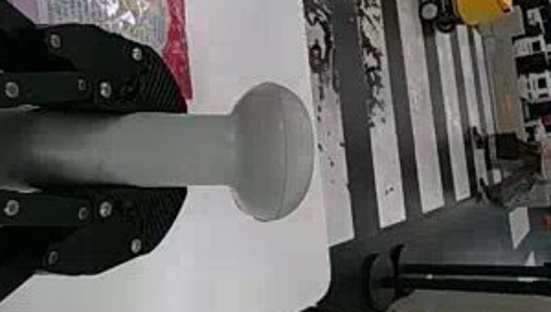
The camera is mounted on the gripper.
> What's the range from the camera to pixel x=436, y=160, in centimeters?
I'd estimate 332.1 cm.
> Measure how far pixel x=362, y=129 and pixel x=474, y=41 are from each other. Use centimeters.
About 378.9 cm, straight-line.
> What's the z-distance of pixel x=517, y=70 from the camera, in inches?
It's 296.1 in away.
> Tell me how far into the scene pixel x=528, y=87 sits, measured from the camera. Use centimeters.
It's roughly 755.6 cm from the lens.
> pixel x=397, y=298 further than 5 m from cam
no
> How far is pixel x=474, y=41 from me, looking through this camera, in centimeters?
Depth: 511.5 cm.
